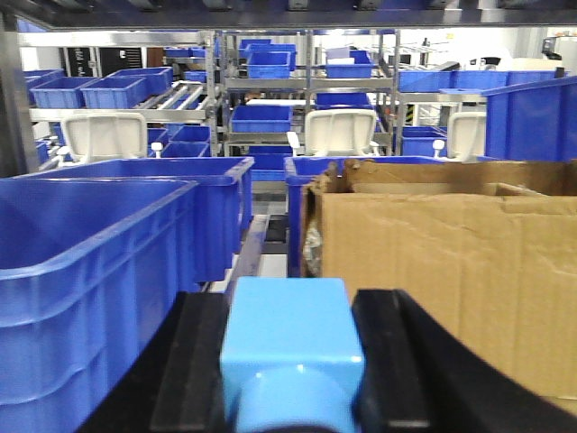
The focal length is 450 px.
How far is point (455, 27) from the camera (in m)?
0.922
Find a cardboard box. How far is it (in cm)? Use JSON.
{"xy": [485, 257], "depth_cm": 34.0}
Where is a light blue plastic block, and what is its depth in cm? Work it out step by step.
Pixel: (293, 360)
Endpoints: (221, 354), (362, 354)
Size in pixels = 362 - 221 = 141 px
True size: about 2.8 cm
Depth = focal length * true size / size in pixels = 450 * 2.8 / 141 = 8.9 cm
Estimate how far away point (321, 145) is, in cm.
255.7
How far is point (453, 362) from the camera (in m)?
0.084
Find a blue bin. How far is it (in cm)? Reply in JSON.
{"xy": [88, 252], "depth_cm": 28.6}
